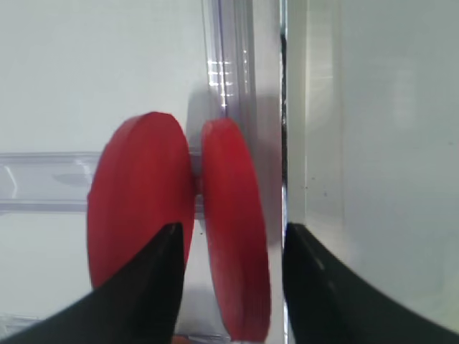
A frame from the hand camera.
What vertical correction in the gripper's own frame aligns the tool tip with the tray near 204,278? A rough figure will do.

Down 7 centimeters

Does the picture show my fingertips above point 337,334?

Yep

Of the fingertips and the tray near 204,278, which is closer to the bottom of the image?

The tray near 204,278

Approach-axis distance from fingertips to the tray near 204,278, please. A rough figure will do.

6 centimeters

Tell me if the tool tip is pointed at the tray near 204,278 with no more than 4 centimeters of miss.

Nope

